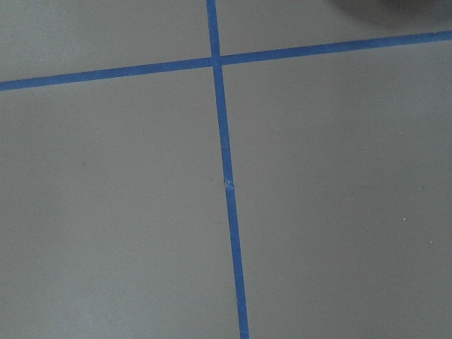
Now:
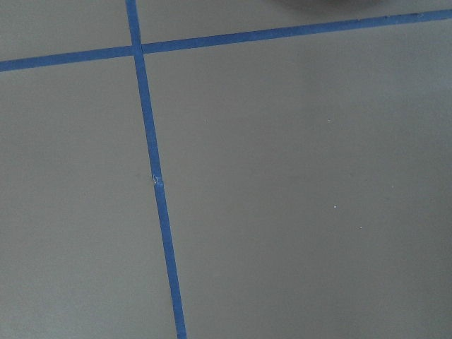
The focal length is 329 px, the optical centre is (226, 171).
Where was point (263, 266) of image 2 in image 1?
[327, 273]
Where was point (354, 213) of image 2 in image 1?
[424, 226]
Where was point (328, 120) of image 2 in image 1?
[400, 131]
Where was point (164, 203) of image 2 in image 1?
[234, 205]
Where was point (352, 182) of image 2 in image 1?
[422, 194]
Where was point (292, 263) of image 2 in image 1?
[356, 273]
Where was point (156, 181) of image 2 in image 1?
[227, 185]
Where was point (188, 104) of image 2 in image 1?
[261, 112]
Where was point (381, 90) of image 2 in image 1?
out of view
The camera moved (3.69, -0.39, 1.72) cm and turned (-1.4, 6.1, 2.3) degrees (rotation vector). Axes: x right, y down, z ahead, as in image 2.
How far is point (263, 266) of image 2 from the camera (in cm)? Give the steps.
In image 1: (327, 273)
Lens distortion: small
Without the rotation = (327, 273) rotated by (1.4, -6.1, -2.3) degrees = (293, 258)
Shift in x = 293 - 263 = 30 px
Pixels from centre = 293 - 226 = 67 px
Depth = (focal length * move right - pixels from centre * move ahead) / shift = (329 * 3.69 - 67 * 1.72) / 30 = (1214.01 - 115.24) / 30 = 1098.77 / 30 = 36.6 cm
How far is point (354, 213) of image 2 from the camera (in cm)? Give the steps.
In image 1: (424, 226)
Lens distortion: small
Without the rotation = (424, 226) rotated by (1.4, -6.1, -2.3) degrees = (380, 208)
Shift in x = 380 - 354 = 26 px
Pixels from centre = 380 - 226 = 154 px
Depth = (focal length * move right - pixels from centre * move ahead) / shift = (329 * 3.69 - 154 * 1.72) / 26 = (1214.01 - 264.88) / 26 = 949.13 / 26 = 36.5 cm
